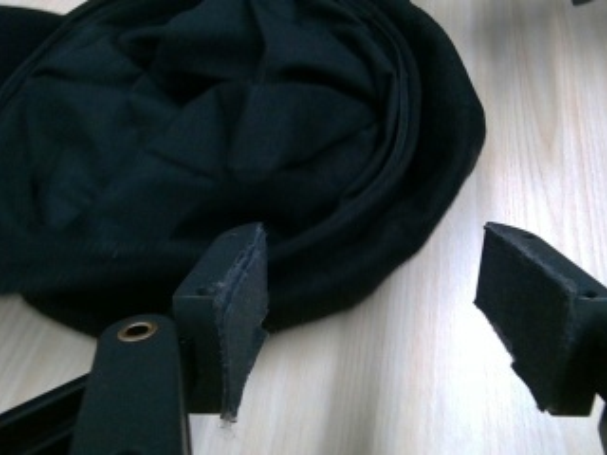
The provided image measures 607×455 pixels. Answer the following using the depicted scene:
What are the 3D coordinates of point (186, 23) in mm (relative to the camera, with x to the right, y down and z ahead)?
(-58, -103, 212)

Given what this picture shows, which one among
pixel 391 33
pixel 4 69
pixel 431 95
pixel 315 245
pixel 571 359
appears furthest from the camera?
pixel 4 69

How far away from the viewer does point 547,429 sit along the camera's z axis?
148 mm

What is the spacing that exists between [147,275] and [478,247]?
146 mm

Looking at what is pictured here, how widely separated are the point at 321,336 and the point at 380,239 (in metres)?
0.053

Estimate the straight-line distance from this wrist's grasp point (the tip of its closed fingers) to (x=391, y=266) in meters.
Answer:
0.044

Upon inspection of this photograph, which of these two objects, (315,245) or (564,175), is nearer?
(315,245)

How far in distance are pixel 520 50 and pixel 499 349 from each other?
19.5 centimetres

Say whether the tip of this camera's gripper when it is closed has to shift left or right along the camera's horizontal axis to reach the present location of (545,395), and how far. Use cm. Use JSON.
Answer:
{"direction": "right", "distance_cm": 2.7}

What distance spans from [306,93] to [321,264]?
0.277ft

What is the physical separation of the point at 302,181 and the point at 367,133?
1.52 inches

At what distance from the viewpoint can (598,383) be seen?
6.9cm

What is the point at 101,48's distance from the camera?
238 millimetres

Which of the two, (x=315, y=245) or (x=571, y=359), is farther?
(x=315, y=245)

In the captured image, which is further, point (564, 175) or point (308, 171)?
point (564, 175)

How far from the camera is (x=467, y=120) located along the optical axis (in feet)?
0.519

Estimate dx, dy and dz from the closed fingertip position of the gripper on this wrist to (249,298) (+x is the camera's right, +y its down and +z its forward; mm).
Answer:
(-30, 7, -25)

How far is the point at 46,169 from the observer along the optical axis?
21.7cm

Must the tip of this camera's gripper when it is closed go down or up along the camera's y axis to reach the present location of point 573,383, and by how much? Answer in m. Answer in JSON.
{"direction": "down", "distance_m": 0.021}

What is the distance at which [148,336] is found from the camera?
6.9 cm

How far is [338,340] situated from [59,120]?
0.182m

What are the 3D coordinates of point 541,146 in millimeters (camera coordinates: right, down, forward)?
(129, -44, 213)

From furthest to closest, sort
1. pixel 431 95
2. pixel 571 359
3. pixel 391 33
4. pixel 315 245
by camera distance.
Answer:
1. pixel 391 33
2. pixel 431 95
3. pixel 315 245
4. pixel 571 359

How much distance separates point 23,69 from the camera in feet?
0.807

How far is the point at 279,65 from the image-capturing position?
19.5 centimetres

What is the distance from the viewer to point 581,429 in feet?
0.481

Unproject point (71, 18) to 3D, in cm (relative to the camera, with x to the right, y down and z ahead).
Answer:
(-13.8, -12.5, 25.6)
